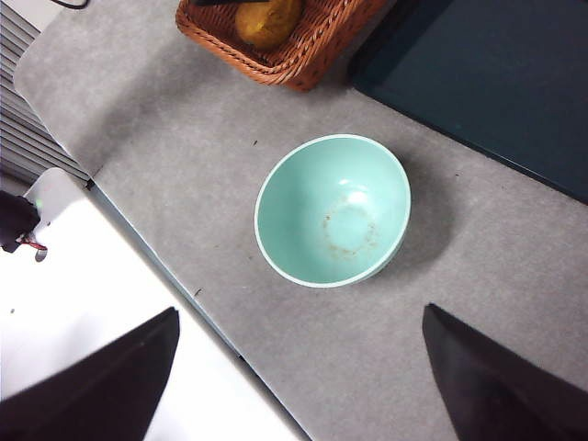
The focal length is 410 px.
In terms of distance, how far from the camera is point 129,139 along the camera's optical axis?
19.65 inches

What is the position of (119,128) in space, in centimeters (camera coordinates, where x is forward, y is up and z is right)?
(51.2, 11.2, -22.3)

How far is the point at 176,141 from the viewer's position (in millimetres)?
466

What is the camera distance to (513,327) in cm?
28.0

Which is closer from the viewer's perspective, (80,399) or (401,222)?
(80,399)

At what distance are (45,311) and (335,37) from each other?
1.363 feet

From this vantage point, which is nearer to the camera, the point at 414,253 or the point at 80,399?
the point at 80,399

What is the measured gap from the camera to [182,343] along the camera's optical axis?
37.4 cm

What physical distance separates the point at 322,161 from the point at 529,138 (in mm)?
158

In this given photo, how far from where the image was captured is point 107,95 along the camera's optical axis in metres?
0.546

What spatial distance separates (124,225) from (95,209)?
45 mm

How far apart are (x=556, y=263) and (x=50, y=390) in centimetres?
30.1

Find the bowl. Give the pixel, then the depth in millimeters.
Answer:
[331,211], 359 millimeters

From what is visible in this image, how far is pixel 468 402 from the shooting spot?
0.096 meters

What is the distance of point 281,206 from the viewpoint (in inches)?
13.72

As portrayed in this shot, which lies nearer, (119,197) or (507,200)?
(507,200)

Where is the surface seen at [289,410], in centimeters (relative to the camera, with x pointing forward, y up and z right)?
(31.8, -14.6, -0.9)

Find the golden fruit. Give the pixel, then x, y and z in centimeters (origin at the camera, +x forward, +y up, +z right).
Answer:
(267, 20), at (41.5, 19.8, -3.3)

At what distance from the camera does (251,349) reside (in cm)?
34.7
